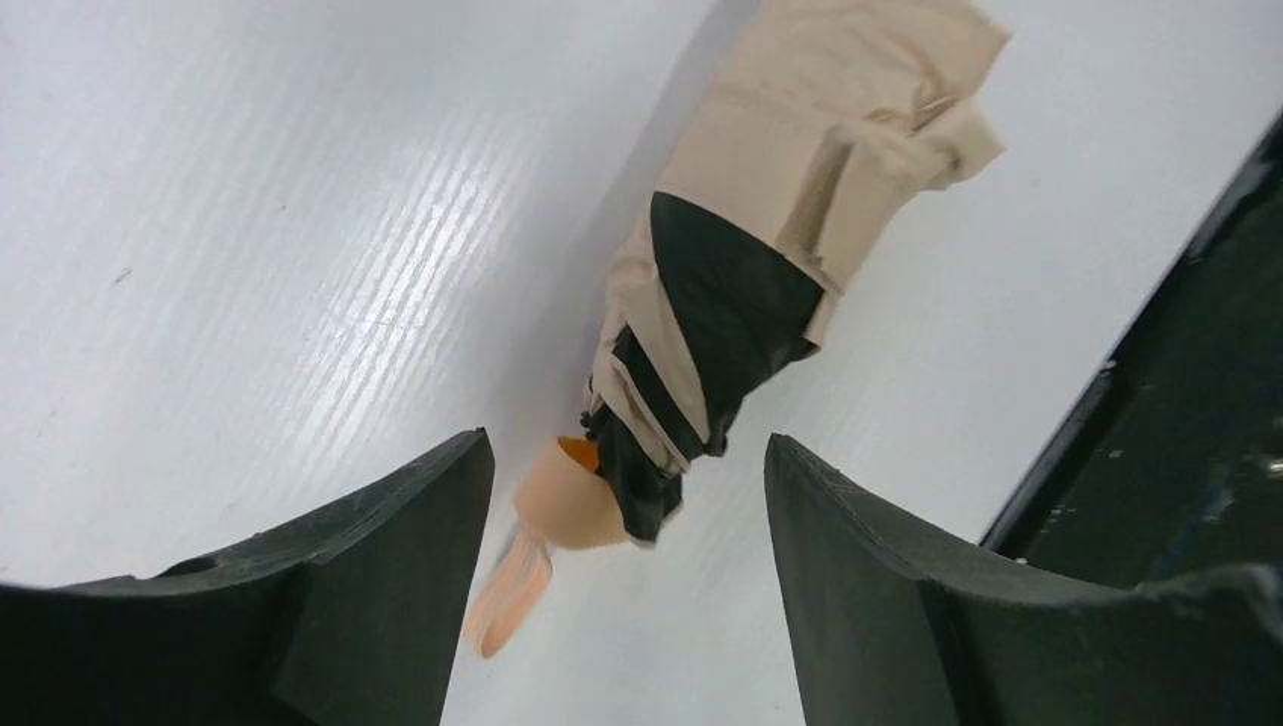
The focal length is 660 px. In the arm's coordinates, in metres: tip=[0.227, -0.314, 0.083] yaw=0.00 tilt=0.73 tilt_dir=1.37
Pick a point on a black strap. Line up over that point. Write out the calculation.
Black strap: at (726, 310)
Going straight down, the gripper lands at: (621, 424)
Offset right in the picture ≈ 0.026 m
Offset up in the picture ≈ 0.028 m
Picture right, in the arm's axes = (cos(yaw), sin(yaw)) = (cos(0.00), sin(0.00)) = (1.000, 0.000)
Picture up, in the arm's axes = (-sin(yaw), cos(yaw)) = (0.000, 1.000)
Move = offset right * picture right + offset up * picture up = 0.026 * (1.000, 0.000) + 0.028 * (0.000, 1.000) = (0.026, 0.028) m
New position = tip + move = (0.227, -0.314) + (0.026, 0.028) = (0.253, -0.286) m
Distance to move = sqrt(0.026^2 + 0.028^2) = 0.038 m
Lined up already (within 0.02 m)? 0.038 >= 0.02, so no
